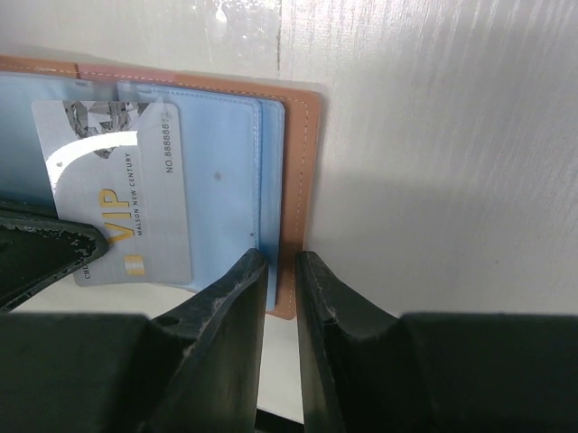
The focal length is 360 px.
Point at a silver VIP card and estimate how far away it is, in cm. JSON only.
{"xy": [113, 158], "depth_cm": 14.4}
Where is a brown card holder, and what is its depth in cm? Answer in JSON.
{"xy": [302, 104], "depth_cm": 12.6}
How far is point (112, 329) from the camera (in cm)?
3.2
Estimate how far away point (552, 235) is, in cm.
12.1
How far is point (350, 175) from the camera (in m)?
0.134
